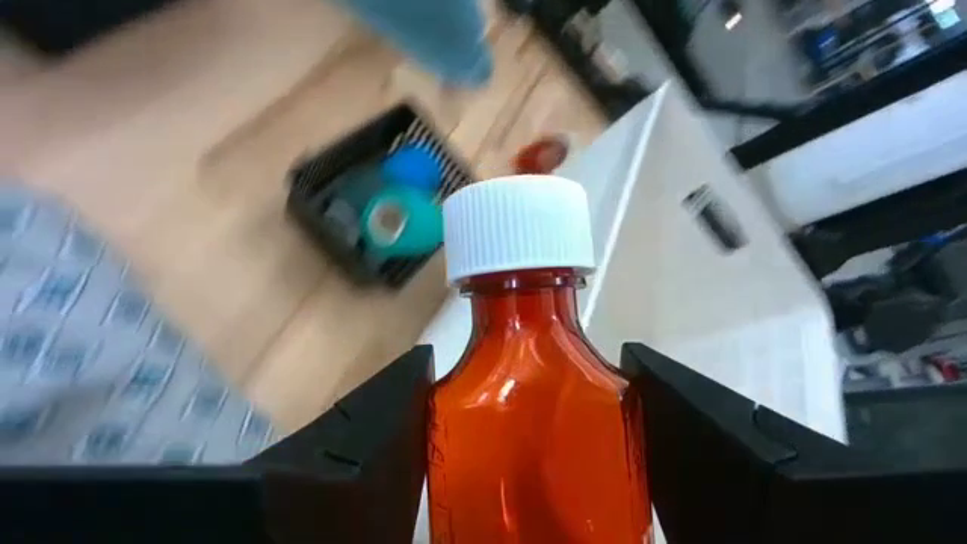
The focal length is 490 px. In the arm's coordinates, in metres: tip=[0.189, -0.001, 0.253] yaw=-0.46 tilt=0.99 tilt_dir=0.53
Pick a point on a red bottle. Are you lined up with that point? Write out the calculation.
Red bottle: pixel (535, 407)
Spot straight below the gripper: (223, 448)
Error right in the picture ≈ -0.017 m (measured in the arm's xy plane; from this camera angle, the point appears right of the landing spot)
Error up in the picture ≈ -0.014 m (measured in the arm's xy plane; from this camera angle, the point appears above the landing spot)
Picture right, in the arm's axes = (cos(yaw), sin(yaw)) = (cos(-0.46), sin(-0.46)) = (0.896, -0.444)
Picture up, in the arm's axes = (-sin(yaw), cos(yaw)) = (0.444, 0.896)
Move = error right × picture right + error up × picture up = -0.017 × (0.896, -0.444) + (-0.014) × (0.444, 0.896) = (-0.021, -0.005) m
Target = tip + move = (0.189, -0.001) + (-0.021, -0.005) = (0.168, -0.006) m
Distance to move = √((-0.021)² + (-0.005)²) = 0.022 m
Lined up (within 0.02 m)? 0.022 ≥ 0.02, so no
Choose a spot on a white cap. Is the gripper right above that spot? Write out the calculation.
White cap: pixel (515, 216)
Spot straight below the gripper: (223, 448)
Error right in the picture ≈ -0.024 m (measured in the arm's xy plane; from this camera angle, the point appears right of the landing spot)
Error up in the picture ≈ 0.018 m
Picture right, in the arm's axes = (cos(yaw), sin(yaw)) = (cos(-0.46), sin(-0.46)) = (0.896, -0.444)
Picture up, in the arm's axes = (-sin(yaw), cos(yaw)) = (0.444, 0.896)
Move = error right × picture right + error up × picture up = -0.024 × (0.896, -0.444) + 0.018 × (0.444, 0.896) = (-0.014, 0.027) m
Target = tip + move = (0.189, -0.001) + (-0.014, 0.027) = (0.175, 0.026) m
Distance to move = √((-0.014)² + 0.027²) = 0.030 m
Lined up (within 0.02 m)? 0.030 ≥ 0.02, so no
